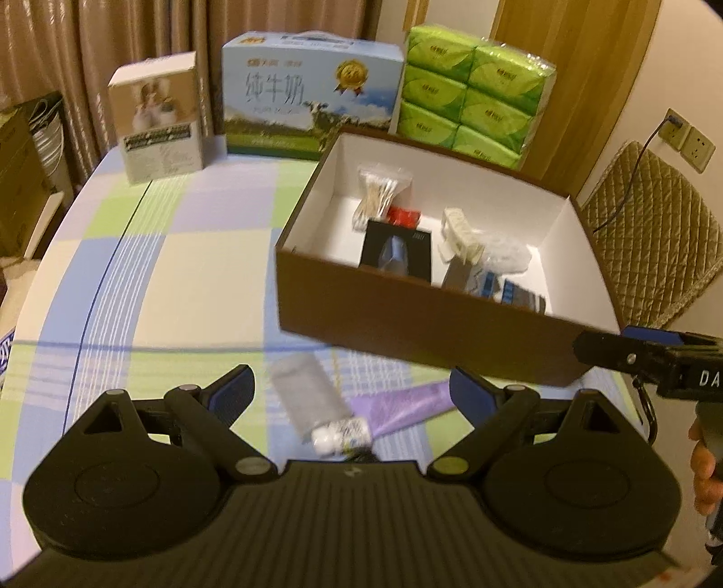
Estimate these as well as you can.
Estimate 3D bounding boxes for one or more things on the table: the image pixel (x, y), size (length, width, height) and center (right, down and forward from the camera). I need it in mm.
1. white plastic bottle: [351, 435], [47, 28, 31], [-18, 124, 268] mm

